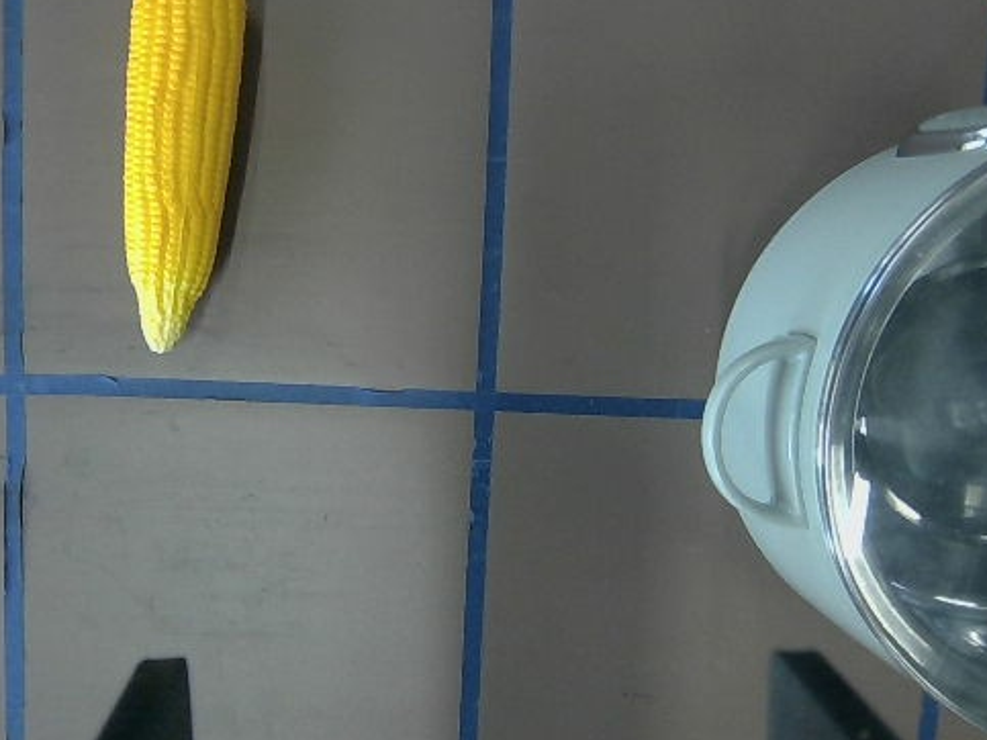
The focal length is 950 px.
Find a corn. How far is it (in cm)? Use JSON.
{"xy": [182, 127], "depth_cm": 42.7}
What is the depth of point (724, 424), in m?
0.397
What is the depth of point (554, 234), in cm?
46.9
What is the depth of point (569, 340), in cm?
47.4
